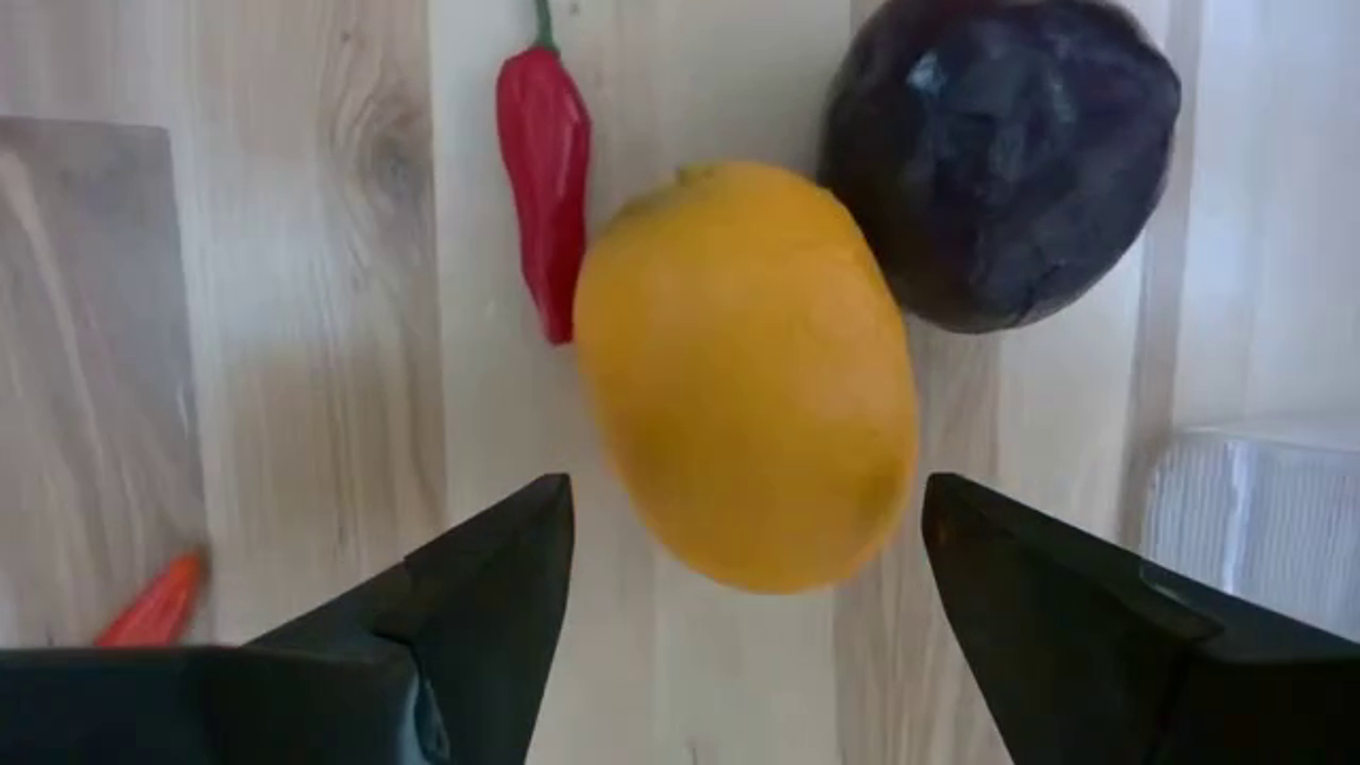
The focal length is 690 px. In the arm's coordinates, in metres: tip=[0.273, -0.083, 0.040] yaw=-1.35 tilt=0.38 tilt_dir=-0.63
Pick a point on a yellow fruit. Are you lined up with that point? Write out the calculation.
Yellow fruit: pixel (744, 336)
Going straight down, the gripper lands at: (750, 509)
Gap right in the picture ≈ -0.003 m
Gap up in the picture ≈ 0.027 m
Picture right, in the arm's axes = (cos(yaw), sin(yaw)) = (cos(-1.35), sin(-1.35)) = (0.219, -0.976)
Picture up, in the arm's axes = (-sin(yaw), cos(yaw)) = (0.976, 0.219)
Move = gap right · picture right + gap up · picture up = -0.003 · (0.219, -0.976) + 0.027 · (0.976, 0.219) = (0.026, 0.009) m
New position = tip + move = (0.273, -0.083) + (0.026, 0.009) = (0.299, -0.074) m
Distance to move = √(0.026² + 0.009²) = 0.028 m
Lined up (within 0.02 m)? 0.028 ≥ 0.02, so no
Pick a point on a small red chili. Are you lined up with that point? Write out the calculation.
Small red chili: pixel (540, 107)
Going straight down, the gripper lands at: (750, 509)
Gap right in the picture ≈ -0.028 m
Gap up in the picture ≈ 0.070 m
Picture right, in the arm's axes = (cos(yaw), sin(yaw)) = (cos(-1.35), sin(-1.35)) = (0.219, -0.976)
Picture up, in the arm's axes = (-sin(yaw), cos(yaw)) = (0.976, 0.219)
Move = gap right · picture right + gap up · picture up = -0.028 · (0.219, -0.976) + 0.070 · (0.976, 0.219) = (0.062, 0.043) m
New position = tip + move = (0.273, -0.083) + (0.062, 0.043) = (0.335, -0.040) m
Distance to move = √(0.062² + 0.043²) = 0.075 m
Lined up (within 0.02 m)? 0.075 ≥ 0.02, so no
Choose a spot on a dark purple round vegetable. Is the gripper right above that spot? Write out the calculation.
Dark purple round vegetable: pixel (1004, 113)
Going straight down, the gripper lands at: (750, 509)
Gap right in the picture ≈ 0.040 m
Gap up in the picture ≈ 0.062 m
Picture right, in the arm's axes = (cos(yaw), sin(yaw)) = (cos(-1.35), sin(-1.35)) = (0.219, -0.976)
Picture up, in the arm's axes = (-sin(yaw), cos(yaw)) = (0.976, 0.219)
Move = gap right · picture right + gap up · picture up = 0.040 · (0.219, -0.976) + 0.062 · (0.976, 0.219) = (0.069, -0.025) m
New position = tip + move = (0.273, -0.083) + (0.069, -0.025) = (0.342, -0.108) m
Distance to move = √(0.069² + (-0.025)²) = 0.073 m
Lined up (within 0.02 m)? 0.073 ≥ 0.02, so no
